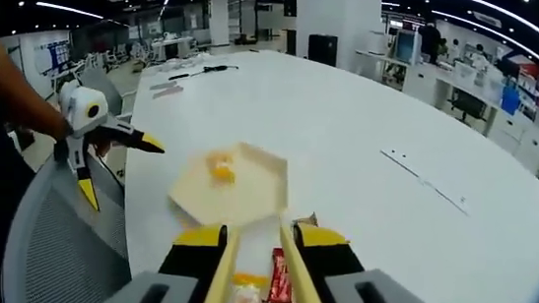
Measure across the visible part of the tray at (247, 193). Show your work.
Actual size ≈ 20.2 cm
Opposite edges: (173, 184), (287, 184)
Size in pixels = 287 − 173 = 114 px
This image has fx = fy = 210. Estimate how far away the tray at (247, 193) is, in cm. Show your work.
Depth = focal length × actual size ÷ size in pixels = 210 × 20.2 ÷ 114 = 37.2 cm
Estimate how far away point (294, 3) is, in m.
3.144
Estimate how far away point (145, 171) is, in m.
0.407
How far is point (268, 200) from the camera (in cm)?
34.3
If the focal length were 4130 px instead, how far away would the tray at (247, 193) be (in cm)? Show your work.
Depth = focal length × actual size ÷ size in pixels = 4130 × 20.2 ÷ 114 = 731.8 cm
